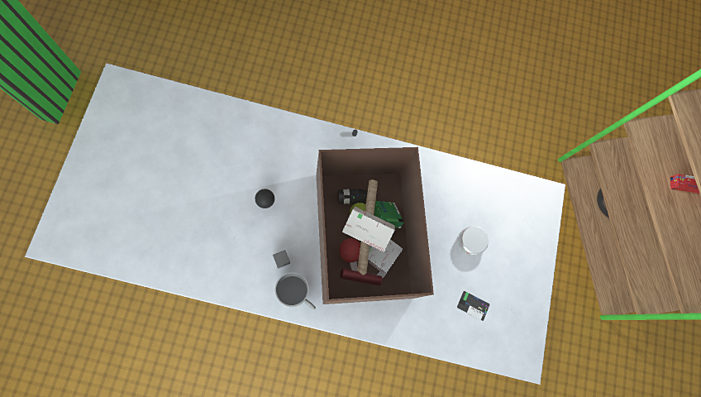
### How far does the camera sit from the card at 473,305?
Roughly 1.40 m from the viewpoint.

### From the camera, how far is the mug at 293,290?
Estimated at 1.36 m.

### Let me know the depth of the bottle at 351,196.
That's 1.40 m.

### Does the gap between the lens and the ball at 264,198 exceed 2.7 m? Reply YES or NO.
NO

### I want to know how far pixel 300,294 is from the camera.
Around 1.35 m.

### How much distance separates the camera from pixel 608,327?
Close to 2.05 m.

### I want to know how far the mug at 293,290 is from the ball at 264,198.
The distance is about 0.27 m.

